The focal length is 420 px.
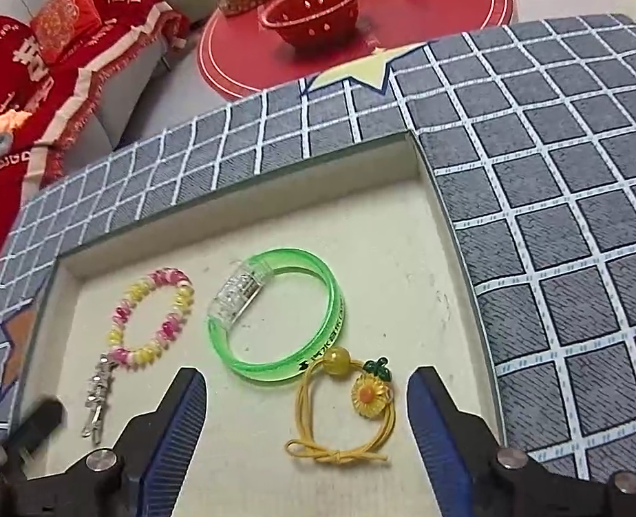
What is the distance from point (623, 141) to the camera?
0.21 meters

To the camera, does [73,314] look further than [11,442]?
Yes

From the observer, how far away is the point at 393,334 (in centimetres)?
20.1

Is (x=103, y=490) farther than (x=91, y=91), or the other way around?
(x=91, y=91)

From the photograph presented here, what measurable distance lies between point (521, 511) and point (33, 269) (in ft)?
1.52

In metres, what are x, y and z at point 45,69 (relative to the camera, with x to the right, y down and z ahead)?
(-1.349, -0.960, 1.638)

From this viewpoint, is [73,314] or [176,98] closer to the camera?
[73,314]

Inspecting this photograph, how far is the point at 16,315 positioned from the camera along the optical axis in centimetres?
34.4

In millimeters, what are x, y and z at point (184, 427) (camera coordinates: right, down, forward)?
(-33, 42, 96)

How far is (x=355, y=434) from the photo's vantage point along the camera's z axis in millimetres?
179

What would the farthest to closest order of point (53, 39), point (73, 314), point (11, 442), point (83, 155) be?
point (53, 39) > point (83, 155) > point (73, 314) > point (11, 442)

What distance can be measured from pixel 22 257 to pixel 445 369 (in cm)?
46.1

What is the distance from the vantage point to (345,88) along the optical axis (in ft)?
1.12

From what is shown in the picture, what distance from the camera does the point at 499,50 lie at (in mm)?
302

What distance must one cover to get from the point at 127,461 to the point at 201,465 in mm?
137

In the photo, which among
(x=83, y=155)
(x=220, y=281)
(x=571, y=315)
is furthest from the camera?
(x=83, y=155)

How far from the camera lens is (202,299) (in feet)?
0.84

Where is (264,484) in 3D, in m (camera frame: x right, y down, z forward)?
(-0.025, 0.106, 0.178)

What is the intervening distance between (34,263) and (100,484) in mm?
413

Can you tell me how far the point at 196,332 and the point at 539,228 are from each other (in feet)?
0.67

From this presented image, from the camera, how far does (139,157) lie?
0.41 meters

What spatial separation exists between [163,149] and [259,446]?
1.043 ft

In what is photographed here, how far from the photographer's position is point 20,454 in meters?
0.13
